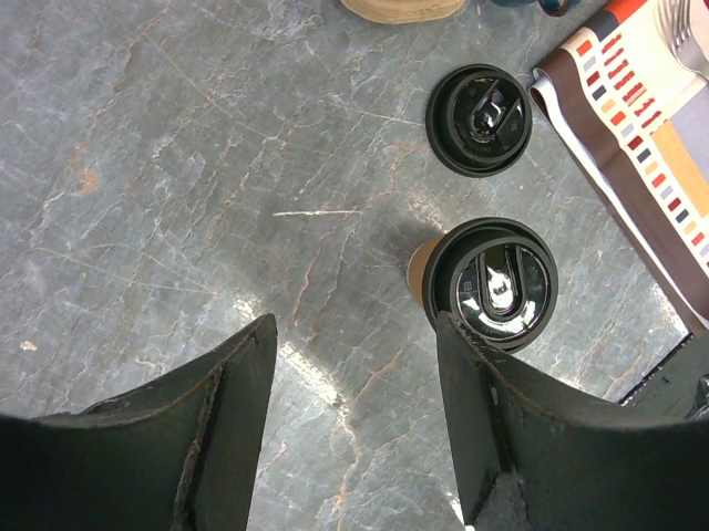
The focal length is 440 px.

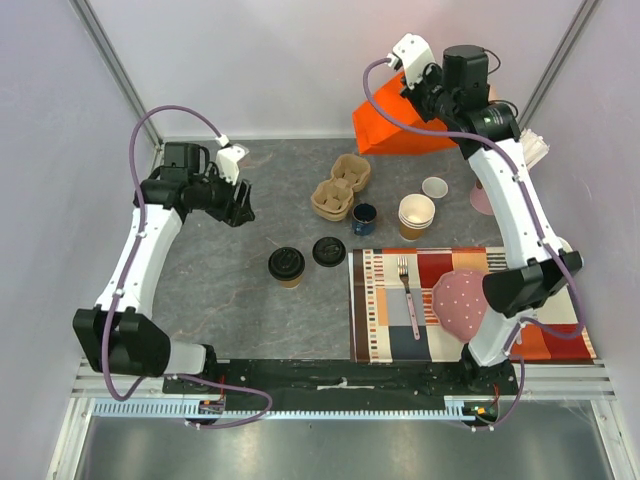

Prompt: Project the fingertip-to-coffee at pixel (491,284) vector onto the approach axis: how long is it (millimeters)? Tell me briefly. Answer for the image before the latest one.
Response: 77 millimeters forward.

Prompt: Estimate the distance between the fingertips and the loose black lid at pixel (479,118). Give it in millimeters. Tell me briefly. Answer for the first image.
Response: Something like 250 millimeters.

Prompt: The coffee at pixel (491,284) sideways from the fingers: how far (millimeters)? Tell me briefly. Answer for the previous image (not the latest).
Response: Around 80 millimeters right.

